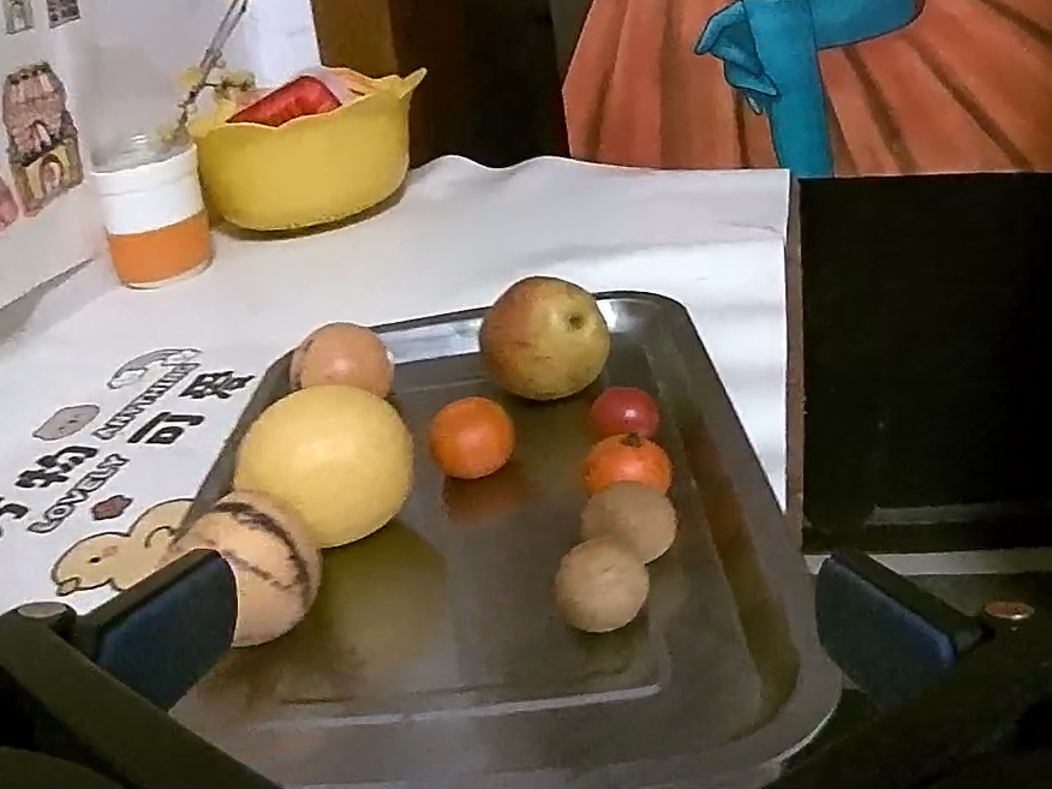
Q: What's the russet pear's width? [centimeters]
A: approx. 5.5 centimetres
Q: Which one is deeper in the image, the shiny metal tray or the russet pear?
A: the russet pear
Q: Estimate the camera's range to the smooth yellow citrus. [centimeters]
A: approx. 29.1 centimetres
